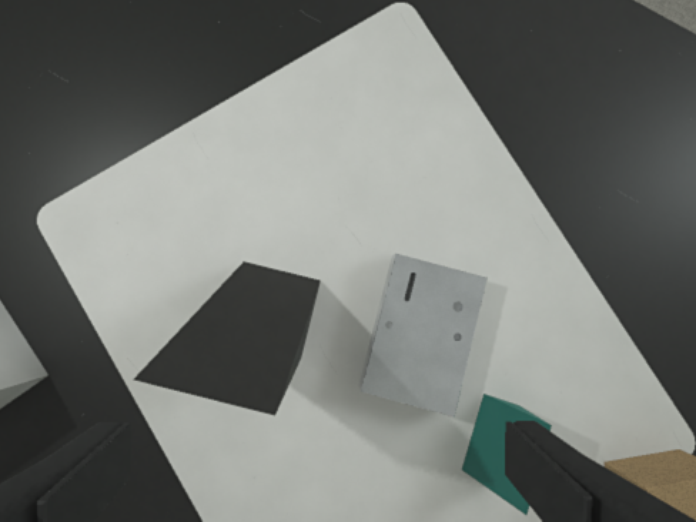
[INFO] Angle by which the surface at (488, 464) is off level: 61 degrees
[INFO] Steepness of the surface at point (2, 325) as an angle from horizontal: 90 degrees
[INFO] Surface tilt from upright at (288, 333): 21 degrees
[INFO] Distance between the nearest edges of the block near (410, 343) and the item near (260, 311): 5 cm
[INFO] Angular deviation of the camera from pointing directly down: 4 degrees
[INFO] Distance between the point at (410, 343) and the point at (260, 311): 12 cm
